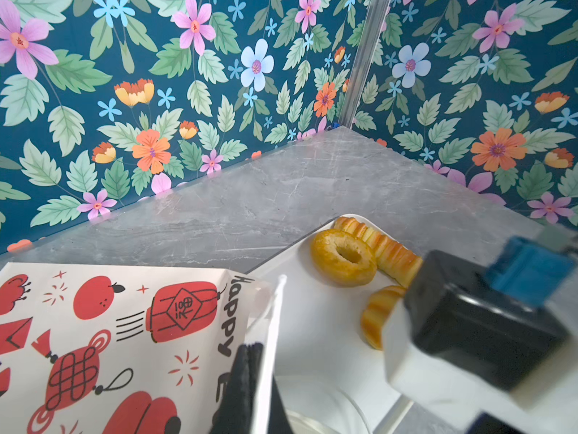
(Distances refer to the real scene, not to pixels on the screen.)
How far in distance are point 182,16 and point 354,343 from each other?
512 mm

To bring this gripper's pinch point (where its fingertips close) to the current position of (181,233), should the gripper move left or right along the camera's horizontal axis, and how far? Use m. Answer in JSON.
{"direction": "left", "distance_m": 0.174}

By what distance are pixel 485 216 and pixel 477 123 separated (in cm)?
20.3

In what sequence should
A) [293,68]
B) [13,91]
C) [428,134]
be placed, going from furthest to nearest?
1. [428,134]
2. [293,68]
3. [13,91]

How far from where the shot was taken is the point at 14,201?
314 mm

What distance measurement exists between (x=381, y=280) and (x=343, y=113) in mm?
559

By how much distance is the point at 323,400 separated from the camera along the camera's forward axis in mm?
268

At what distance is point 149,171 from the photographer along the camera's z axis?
445mm

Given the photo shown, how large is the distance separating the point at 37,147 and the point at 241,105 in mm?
366

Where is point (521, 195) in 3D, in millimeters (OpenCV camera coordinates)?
(493, -43, 607)

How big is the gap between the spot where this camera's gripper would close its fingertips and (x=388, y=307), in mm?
263

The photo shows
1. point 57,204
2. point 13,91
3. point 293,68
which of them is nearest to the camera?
point 13,91

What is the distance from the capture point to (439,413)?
8.7 cm

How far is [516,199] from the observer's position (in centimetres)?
61.7

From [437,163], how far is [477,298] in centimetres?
70.7

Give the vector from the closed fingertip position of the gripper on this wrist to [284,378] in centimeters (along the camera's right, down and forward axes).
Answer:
(0.8, 12.0, 18.3)

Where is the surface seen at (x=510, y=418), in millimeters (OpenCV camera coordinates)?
(65, 56, 82)

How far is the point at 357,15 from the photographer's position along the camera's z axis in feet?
2.054

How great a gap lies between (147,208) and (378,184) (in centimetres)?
48.8

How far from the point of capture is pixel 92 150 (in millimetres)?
360

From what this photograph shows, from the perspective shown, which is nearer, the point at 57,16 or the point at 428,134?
the point at 57,16

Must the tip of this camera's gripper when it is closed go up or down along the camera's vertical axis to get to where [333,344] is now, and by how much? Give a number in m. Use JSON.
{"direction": "down", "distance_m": 0.097}

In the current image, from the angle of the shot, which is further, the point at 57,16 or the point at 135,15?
the point at 135,15

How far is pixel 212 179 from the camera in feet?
1.677

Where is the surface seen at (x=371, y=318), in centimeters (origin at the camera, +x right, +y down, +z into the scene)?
(9.8, 11.7, 31.5)

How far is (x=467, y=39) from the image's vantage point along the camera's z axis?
0.564 meters

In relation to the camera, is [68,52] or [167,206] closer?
[68,52]
